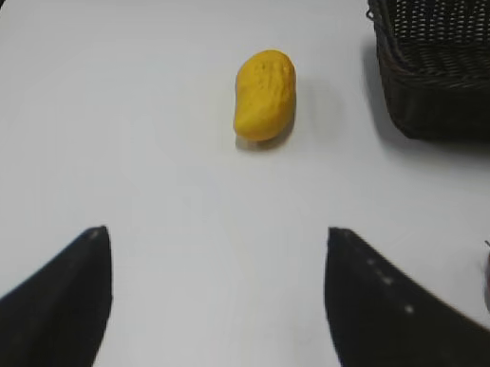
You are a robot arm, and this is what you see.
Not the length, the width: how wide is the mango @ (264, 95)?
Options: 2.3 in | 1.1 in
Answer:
2.3 in
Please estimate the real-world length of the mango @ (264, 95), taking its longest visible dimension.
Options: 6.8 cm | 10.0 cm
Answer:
10.0 cm
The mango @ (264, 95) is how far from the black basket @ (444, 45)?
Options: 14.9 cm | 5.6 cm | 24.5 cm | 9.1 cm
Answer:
24.5 cm
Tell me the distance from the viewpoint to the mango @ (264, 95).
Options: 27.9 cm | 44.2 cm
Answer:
44.2 cm
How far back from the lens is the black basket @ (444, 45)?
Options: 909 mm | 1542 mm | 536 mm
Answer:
536 mm
